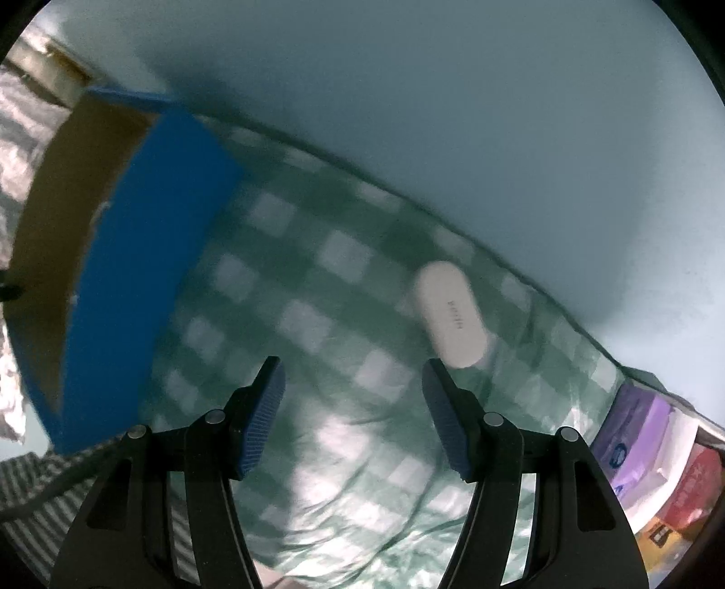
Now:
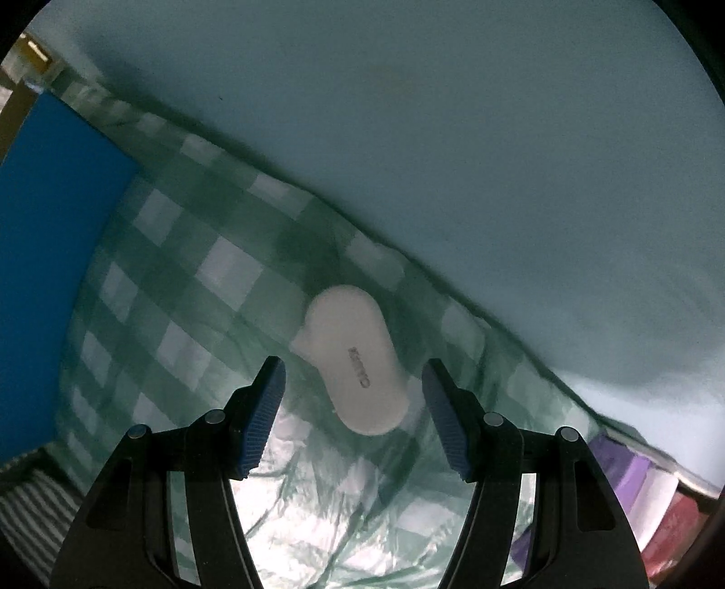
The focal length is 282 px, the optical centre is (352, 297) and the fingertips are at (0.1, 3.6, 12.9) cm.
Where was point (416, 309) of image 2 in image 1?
[485, 278]
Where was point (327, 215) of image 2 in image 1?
[418, 214]
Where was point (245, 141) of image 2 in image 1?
[348, 156]
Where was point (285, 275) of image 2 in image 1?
[390, 256]
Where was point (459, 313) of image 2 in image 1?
[513, 281]
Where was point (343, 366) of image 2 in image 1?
[444, 314]
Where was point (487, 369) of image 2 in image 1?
[535, 322]
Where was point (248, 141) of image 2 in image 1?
[352, 156]
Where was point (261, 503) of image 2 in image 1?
[366, 449]
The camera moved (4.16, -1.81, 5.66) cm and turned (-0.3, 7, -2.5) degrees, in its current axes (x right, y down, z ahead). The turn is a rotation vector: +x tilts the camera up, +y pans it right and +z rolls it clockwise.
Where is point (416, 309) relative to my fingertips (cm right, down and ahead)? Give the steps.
Match in image 1: (485, 278)
Lens distortion: too large to triangulate
Depth by eye ≈ 15.5 cm
Right of the camera = (x - centre x) · depth / focal length = (416 - 352) · 15.5 / 282 = 3.5 cm
Down from the camera = (y - centre y) · depth / focal length = (309 - 297) · 15.5 / 282 = 0.7 cm
From the fingertips = (right, down, depth) - fingertips = (3.5, 0.7, 15.5) - (0.1, 3.6, 12.9) = (3.4, -2.9, 2.6) cm
Between the fingers? no
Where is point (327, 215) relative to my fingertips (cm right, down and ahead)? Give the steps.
Match in image 1: (418, 214)
Lens distortion: too large to triangulate
Depth by eye ≈ 15.7 cm
Right of the camera = (x - centre x) · depth / focal length = (327 - 352) · 15.7 / 282 = -1.4 cm
Down from the camera = (y - centre y) · depth / focal length = (215 - 297) · 15.7 / 282 = -4.6 cm
From the fingertips = (right, down, depth) - fingertips = (-1.4, -4.6, 15.7) - (0.1, 3.6, 12.9) = (-1.5, -8.2, 2.8) cm
Between the fingers? no
